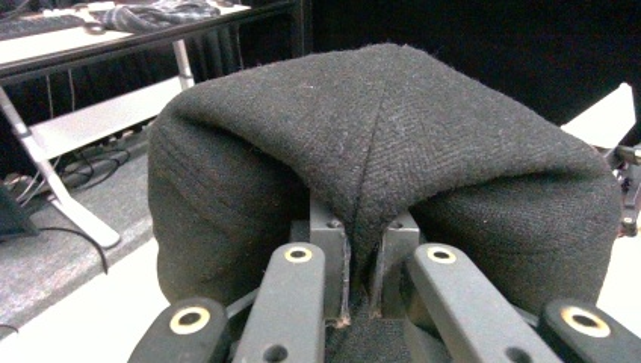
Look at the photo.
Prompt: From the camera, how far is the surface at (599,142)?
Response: 0.326 metres

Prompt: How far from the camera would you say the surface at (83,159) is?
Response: 1.830 metres

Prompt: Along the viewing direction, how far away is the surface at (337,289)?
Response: 0.084 metres

